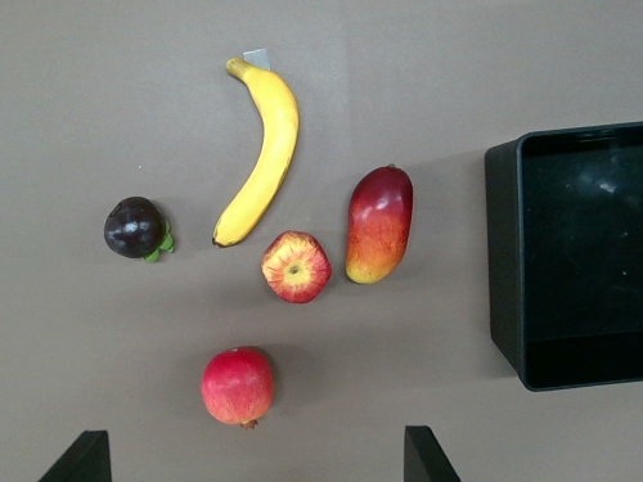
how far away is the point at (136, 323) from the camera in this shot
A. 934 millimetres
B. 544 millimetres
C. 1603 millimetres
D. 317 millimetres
B.
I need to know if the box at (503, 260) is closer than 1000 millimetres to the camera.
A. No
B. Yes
B.
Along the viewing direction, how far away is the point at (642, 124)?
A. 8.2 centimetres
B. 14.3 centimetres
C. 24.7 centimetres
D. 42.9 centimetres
D.
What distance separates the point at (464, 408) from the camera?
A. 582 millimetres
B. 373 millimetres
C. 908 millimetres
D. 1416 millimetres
A.
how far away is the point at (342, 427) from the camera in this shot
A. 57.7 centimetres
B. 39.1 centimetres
A.
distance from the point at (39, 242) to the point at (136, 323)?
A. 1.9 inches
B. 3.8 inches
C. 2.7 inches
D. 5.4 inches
D.
